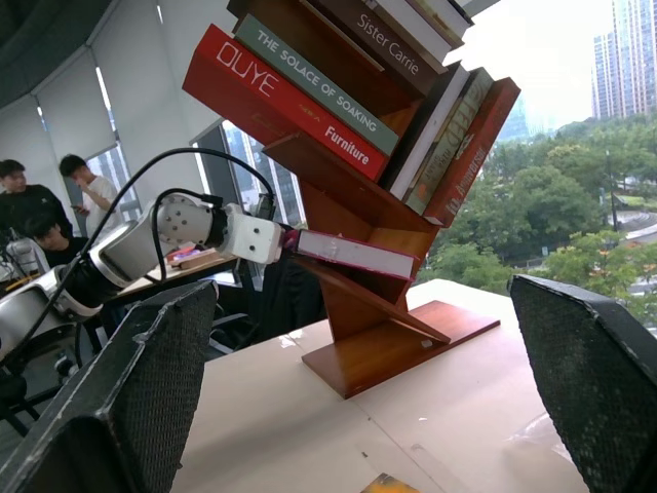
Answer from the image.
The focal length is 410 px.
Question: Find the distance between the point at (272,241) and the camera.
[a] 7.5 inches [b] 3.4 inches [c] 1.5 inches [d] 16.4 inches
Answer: d

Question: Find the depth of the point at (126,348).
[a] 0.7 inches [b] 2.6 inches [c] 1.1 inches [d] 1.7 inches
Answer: b

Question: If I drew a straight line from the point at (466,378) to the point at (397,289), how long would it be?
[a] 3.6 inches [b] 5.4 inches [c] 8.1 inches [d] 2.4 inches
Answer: b

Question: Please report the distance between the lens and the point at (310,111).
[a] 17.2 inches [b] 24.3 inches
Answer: a

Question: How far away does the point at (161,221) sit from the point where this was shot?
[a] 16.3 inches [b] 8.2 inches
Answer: a

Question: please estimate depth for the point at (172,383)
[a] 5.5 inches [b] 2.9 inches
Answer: b

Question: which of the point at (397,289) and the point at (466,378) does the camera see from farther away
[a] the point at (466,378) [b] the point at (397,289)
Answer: b

